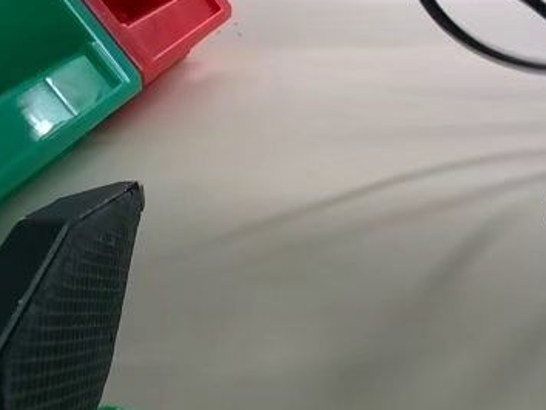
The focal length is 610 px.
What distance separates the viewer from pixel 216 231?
23.0 centimetres

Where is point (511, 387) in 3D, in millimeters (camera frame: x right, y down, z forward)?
(66, 51, 168)

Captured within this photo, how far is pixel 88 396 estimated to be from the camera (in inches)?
3.14

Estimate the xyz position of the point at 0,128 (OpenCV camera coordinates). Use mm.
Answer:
(-93, -26, 211)

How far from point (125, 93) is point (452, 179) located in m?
0.15

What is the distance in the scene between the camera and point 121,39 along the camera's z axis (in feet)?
0.92

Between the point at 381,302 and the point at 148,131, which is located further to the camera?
the point at 148,131

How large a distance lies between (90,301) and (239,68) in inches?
12.26

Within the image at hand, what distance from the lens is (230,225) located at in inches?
9.20

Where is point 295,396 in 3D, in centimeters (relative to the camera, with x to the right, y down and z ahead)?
(0.6, 5.1, 16.6)

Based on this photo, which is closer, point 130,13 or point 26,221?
point 26,221

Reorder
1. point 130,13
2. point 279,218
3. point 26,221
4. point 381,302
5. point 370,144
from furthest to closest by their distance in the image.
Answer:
1. point 130,13
2. point 370,144
3. point 279,218
4. point 381,302
5. point 26,221

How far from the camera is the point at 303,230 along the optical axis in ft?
0.76

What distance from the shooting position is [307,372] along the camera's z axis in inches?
6.83

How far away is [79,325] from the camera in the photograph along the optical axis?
0.249 ft

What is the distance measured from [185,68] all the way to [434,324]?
244 mm

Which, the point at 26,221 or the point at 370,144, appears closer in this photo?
the point at 26,221

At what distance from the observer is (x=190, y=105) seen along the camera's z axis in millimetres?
327

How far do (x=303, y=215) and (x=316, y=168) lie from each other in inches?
1.49

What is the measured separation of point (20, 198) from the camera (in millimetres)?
248

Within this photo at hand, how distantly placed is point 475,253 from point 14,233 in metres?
0.18

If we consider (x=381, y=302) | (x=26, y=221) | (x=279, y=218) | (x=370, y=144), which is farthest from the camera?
(x=370, y=144)
